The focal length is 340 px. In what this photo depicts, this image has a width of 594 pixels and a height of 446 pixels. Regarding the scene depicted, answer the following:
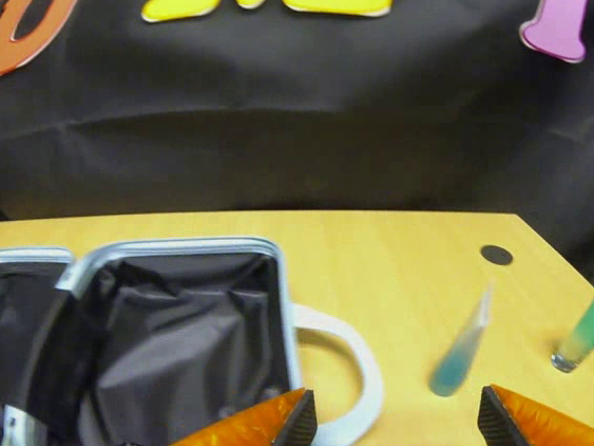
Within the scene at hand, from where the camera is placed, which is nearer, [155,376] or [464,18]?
[155,376]

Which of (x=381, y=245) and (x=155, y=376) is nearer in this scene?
(x=155, y=376)

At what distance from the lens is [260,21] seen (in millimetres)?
358

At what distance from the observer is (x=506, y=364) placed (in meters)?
0.253

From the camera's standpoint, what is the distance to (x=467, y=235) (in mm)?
465

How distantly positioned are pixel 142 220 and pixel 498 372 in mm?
531

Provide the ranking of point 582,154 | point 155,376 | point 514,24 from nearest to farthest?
point 155,376
point 514,24
point 582,154

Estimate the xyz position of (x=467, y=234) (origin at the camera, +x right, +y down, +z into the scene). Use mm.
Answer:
(263, 17, 468)

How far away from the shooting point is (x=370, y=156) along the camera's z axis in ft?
1.533

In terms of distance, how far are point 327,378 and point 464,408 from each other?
0.125m

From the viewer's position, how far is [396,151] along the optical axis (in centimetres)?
46.3

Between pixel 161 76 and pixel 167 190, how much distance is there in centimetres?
19.0

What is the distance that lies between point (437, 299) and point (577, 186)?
1.383 feet

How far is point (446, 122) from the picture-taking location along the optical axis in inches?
17.00

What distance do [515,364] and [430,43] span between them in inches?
18.24

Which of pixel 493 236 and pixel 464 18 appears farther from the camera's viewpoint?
pixel 493 236

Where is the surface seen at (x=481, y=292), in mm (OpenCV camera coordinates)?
(221, 95, 352)

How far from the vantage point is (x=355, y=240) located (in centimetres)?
45.3

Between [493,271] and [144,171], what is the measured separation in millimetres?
527

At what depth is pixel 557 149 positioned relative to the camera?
435 millimetres

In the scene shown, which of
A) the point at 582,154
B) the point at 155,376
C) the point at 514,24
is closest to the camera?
the point at 155,376

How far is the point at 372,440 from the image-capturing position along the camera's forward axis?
20.3 centimetres

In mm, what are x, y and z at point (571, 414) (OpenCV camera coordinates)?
(240, 206, 182)
